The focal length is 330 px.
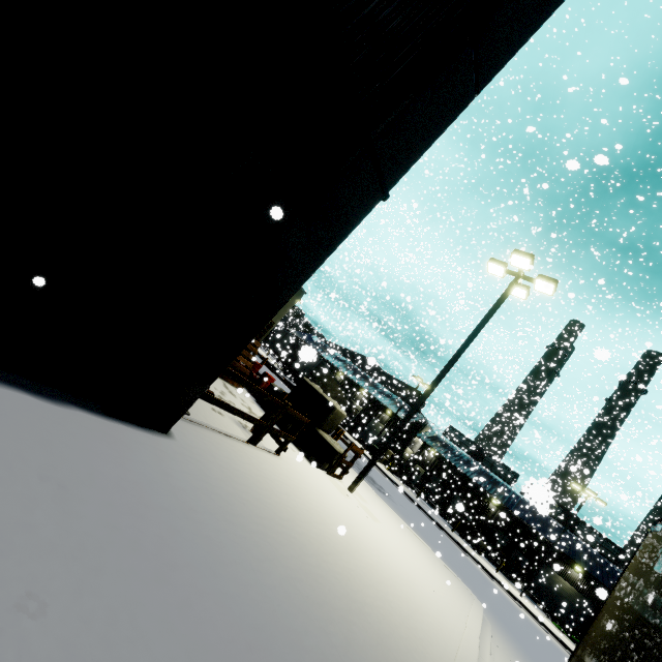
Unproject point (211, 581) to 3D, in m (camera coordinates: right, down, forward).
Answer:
(-1.05, 2.21, 2.92)

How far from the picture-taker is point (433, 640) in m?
5.52

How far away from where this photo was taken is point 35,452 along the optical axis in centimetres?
268

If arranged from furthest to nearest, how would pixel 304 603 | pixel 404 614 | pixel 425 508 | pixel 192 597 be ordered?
1. pixel 425 508
2. pixel 404 614
3. pixel 304 603
4. pixel 192 597

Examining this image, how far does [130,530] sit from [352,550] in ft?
15.7

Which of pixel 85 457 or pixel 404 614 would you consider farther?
pixel 404 614

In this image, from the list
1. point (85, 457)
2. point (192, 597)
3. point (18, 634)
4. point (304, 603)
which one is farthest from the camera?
point (304, 603)

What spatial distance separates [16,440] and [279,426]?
9.57 meters

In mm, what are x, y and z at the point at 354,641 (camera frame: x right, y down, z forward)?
(265, 3538, 3768)

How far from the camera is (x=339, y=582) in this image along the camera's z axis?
4738mm

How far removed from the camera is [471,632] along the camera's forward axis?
24.4 feet

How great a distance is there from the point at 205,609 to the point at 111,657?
86cm

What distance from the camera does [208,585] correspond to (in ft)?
9.37

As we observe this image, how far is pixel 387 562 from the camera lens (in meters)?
7.34

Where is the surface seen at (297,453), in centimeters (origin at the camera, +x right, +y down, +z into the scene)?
(-107, 392, 1058)

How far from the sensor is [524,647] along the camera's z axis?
1212cm

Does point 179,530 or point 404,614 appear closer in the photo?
point 179,530

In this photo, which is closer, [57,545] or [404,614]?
[57,545]

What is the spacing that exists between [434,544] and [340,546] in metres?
14.2

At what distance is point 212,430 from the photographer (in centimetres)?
611

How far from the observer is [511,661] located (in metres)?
9.13

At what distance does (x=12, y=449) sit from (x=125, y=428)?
4.74 feet

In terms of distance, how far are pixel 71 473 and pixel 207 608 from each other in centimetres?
157
